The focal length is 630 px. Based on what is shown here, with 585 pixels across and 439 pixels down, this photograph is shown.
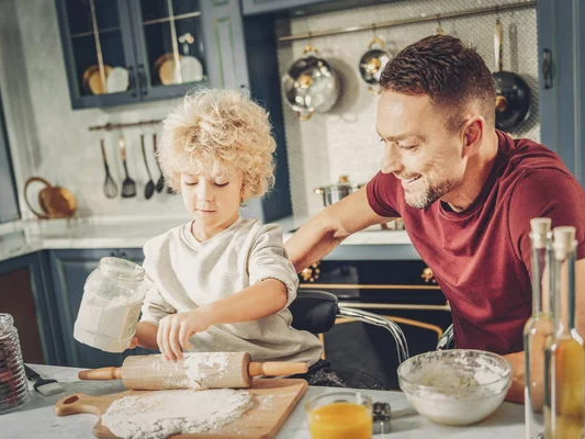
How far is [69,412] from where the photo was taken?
3.82ft

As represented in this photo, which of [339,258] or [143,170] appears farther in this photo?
[143,170]

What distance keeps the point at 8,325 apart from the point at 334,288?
1712 millimetres

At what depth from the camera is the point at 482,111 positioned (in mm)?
1415

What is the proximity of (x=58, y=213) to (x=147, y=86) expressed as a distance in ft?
3.65

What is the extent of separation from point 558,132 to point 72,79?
2437 millimetres

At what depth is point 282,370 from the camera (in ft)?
3.67

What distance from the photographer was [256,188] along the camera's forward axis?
1552 mm

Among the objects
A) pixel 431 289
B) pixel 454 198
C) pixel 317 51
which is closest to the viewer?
pixel 454 198

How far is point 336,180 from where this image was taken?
132 inches

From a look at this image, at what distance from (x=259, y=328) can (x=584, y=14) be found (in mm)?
1836

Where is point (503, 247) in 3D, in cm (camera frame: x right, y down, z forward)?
(46, 6, 137)

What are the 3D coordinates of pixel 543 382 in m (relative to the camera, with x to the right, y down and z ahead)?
(0.31, 0.20, 0.79)

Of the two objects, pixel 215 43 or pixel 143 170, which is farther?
pixel 143 170

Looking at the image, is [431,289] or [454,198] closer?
[454,198]

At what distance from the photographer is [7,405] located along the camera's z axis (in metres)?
1.20

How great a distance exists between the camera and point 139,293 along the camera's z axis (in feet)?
3.88

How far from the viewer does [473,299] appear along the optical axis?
4.78 ft

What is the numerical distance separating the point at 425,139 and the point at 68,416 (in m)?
0.90

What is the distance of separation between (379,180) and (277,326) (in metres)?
0.56

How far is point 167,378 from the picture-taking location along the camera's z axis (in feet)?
3.91

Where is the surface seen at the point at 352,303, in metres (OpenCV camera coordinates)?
(0.26, 0.36, 2.73)

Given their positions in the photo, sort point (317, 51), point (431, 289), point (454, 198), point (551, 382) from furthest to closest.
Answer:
point (317, 51), point (431, 289), point (454, 198), point (551, 382)
